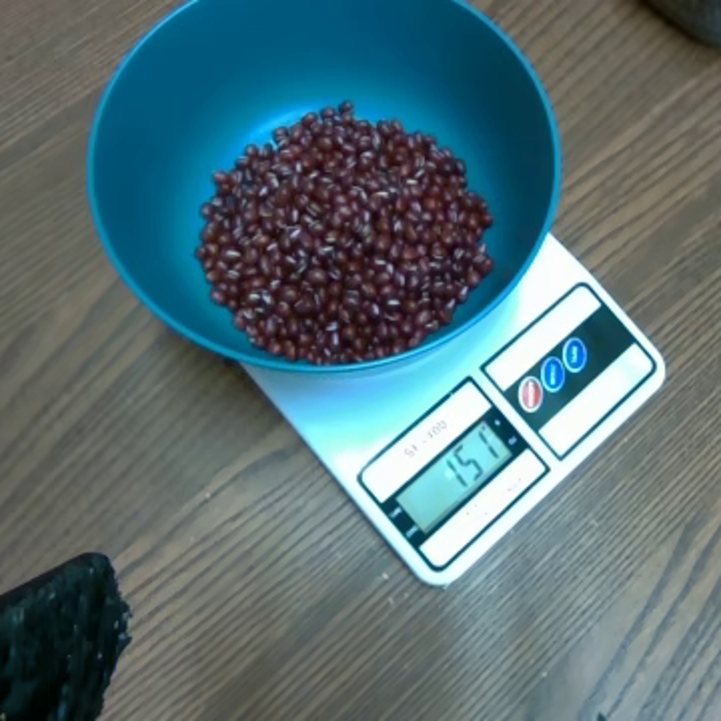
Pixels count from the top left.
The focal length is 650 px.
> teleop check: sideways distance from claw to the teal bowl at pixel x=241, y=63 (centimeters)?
Close to 8.5 centimeters left.
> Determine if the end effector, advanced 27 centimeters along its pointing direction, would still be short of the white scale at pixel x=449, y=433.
No
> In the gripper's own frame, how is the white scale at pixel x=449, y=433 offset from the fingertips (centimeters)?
Move the gripper 0.4 centimeters right, 8.3 centimeters down and 17.5 centimeters forward.
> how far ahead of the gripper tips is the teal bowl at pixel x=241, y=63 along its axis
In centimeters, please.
23.1 centimeters more.
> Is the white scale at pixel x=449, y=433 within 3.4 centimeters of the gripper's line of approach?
No
